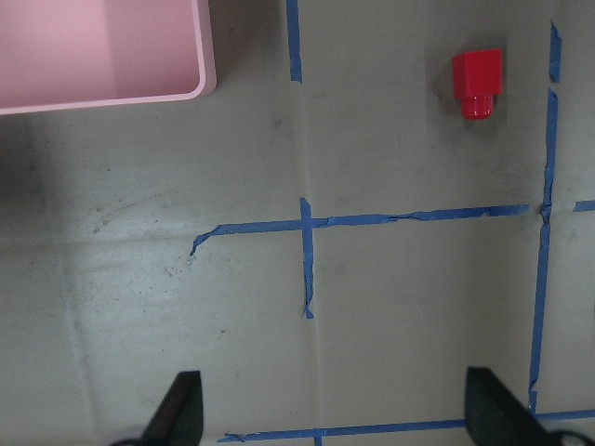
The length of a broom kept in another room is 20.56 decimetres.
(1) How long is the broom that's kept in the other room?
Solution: 20.56 decimetres
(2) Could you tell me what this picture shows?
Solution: A gripper's dark fingertips hover over a pale, scuffed surface marked with blue tape, with a small red block at the upper right and part of a pink container at the upper left.
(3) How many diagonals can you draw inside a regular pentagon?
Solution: A regular pentagon has five diagonals.
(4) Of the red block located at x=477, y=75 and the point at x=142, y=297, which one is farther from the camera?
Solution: The point at x=142, y=297
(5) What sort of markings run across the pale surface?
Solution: Lines of blue tape
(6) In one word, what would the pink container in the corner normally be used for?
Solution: Storage
